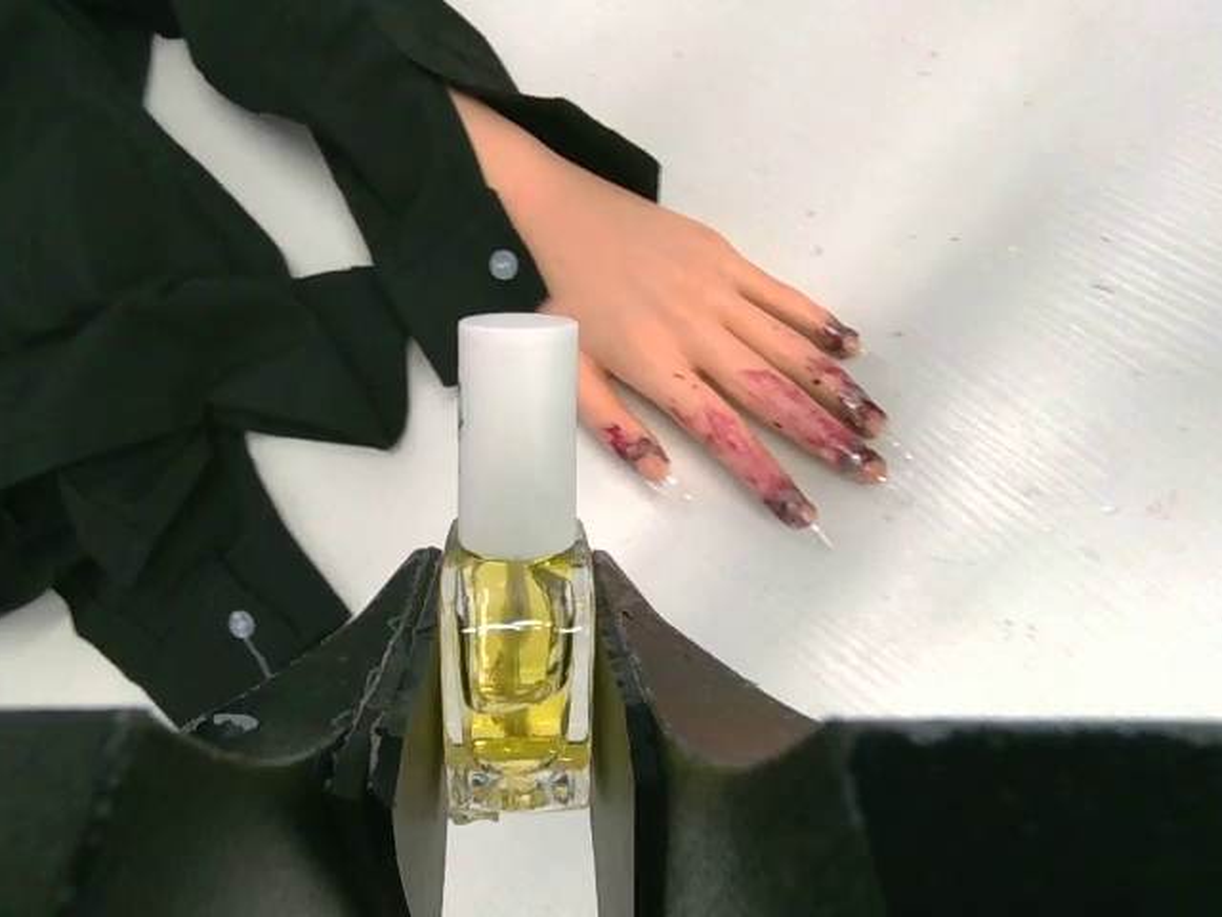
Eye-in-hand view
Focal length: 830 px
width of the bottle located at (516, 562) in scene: 2 cm.
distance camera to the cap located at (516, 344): 10 cm.
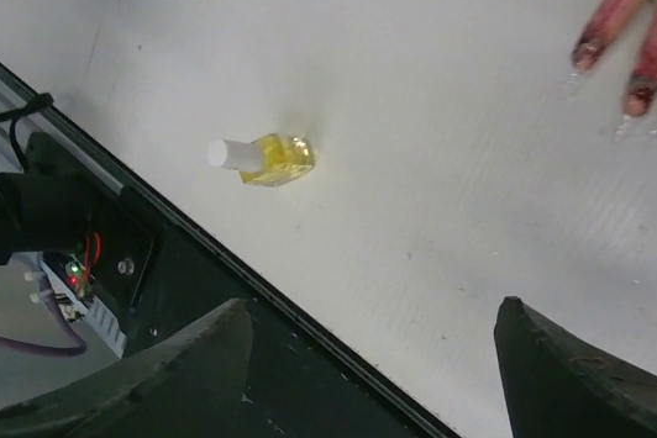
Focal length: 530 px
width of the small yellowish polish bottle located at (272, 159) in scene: 3 cm.
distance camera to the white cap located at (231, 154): 29 cm.
